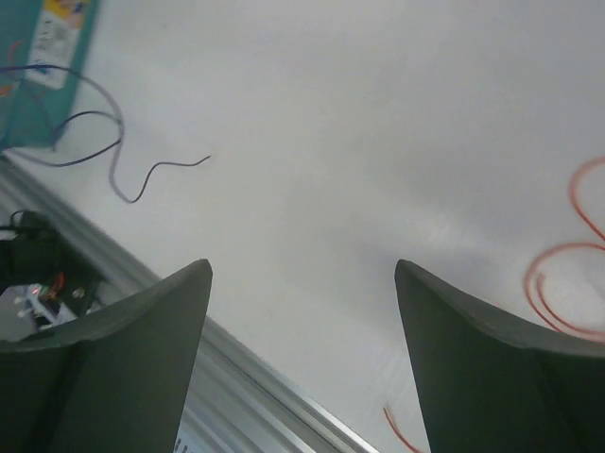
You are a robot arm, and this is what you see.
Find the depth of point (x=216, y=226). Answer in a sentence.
The z-distance from the camera to point (x=216, y=226) is 404 mm.
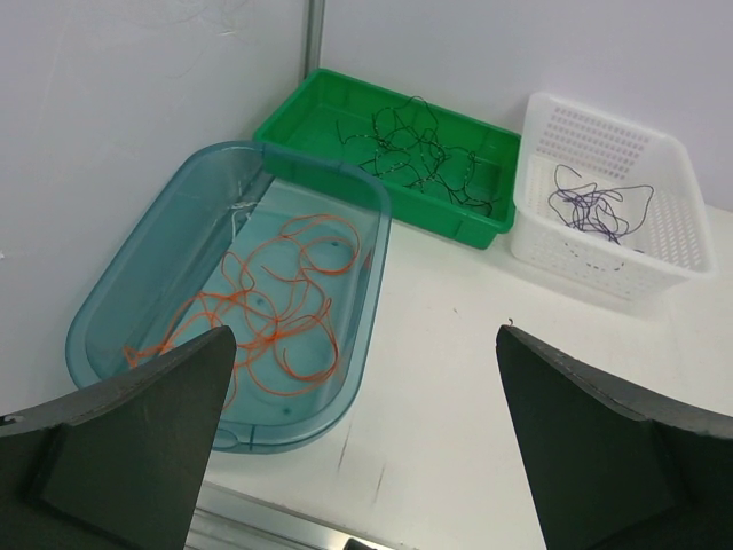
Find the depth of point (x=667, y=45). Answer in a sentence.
The z-distance from the camera to point (x=667, y=45) is 644 mm.
